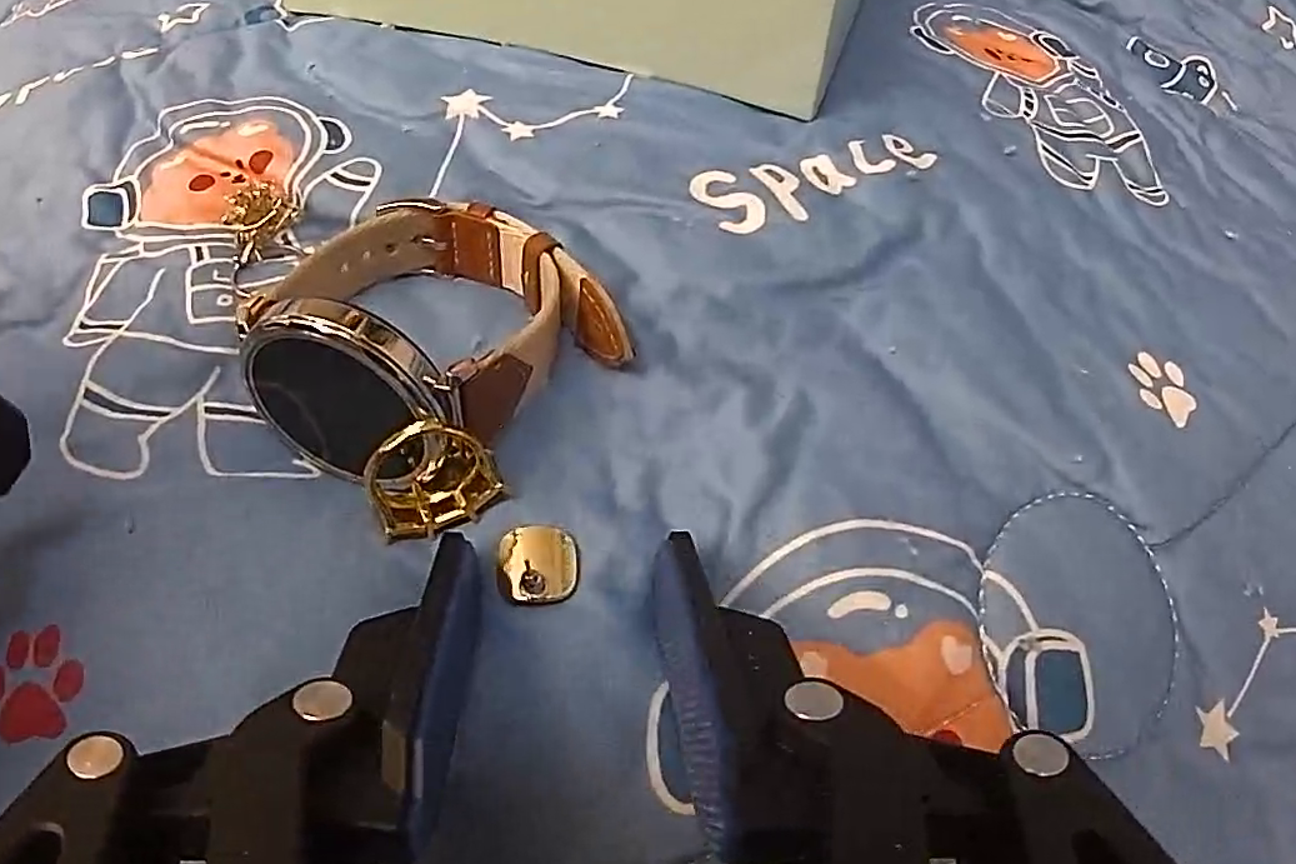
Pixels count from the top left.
<question>Suppose the watch and a cup placed at the exact middle of the image trade positions. Which way does the watch travel, left or right?</question>
<answer>right</answer>
<question>If this picture were projected onto a screen, which side would the watch be on for the audience in front: right or left?</question>
<answer>left</answer>
